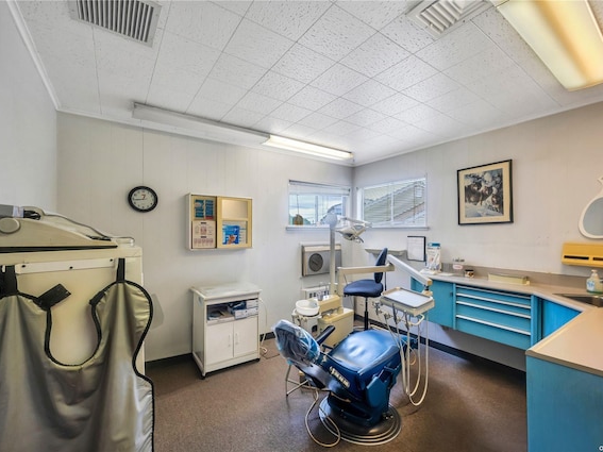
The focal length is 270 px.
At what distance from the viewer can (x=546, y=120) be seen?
8.86ft

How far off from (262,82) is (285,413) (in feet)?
8.89

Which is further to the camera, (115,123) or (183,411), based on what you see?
(115,123)

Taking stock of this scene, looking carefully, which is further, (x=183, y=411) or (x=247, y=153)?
(x=247, y=153)

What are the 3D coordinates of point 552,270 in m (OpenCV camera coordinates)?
(2.43, 0.43, 2.64)

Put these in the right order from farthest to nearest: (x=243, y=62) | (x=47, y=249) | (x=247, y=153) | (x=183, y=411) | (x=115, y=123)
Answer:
(x=247, y=153)
(x=115, y=123)
(x=183, y=411)
(x=243, y=62)
(x=47, y=249)

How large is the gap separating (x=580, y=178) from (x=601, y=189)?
0.18 metres

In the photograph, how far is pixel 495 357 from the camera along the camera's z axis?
9.77 feet

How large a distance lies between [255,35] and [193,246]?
2211 millimetres

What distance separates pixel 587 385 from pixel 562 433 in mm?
251

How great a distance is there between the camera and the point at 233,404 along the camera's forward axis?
2340 mm

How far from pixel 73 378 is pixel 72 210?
2218 mm

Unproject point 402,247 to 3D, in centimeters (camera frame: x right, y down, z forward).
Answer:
(147, 31, 395)

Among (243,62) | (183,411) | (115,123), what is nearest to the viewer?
(243,62)

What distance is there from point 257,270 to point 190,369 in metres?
1.35

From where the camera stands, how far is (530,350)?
1303 millimetres

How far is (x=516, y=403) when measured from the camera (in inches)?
94.6

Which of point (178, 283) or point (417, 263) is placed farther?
point (417, 263)

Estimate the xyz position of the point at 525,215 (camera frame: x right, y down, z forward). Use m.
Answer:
(2.32, -0.11, 2.83)

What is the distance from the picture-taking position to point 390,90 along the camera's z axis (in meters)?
2.21

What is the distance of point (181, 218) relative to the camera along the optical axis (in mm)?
3100

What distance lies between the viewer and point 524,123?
283 cm

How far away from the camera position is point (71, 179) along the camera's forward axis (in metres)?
2.53
